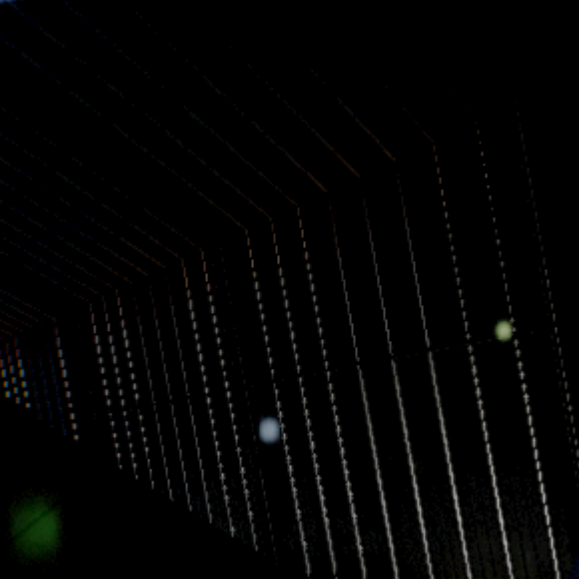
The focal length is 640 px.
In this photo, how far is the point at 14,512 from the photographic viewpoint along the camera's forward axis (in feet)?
27.6

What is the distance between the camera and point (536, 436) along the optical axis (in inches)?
605

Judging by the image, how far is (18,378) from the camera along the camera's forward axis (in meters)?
41.8

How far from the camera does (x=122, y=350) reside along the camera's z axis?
31.8 metres

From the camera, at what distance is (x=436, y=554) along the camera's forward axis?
1788 centimetres

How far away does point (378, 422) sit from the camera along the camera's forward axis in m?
19.5

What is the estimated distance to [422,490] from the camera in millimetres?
18252

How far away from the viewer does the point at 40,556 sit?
7.91m

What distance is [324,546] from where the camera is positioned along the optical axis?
21635 mm
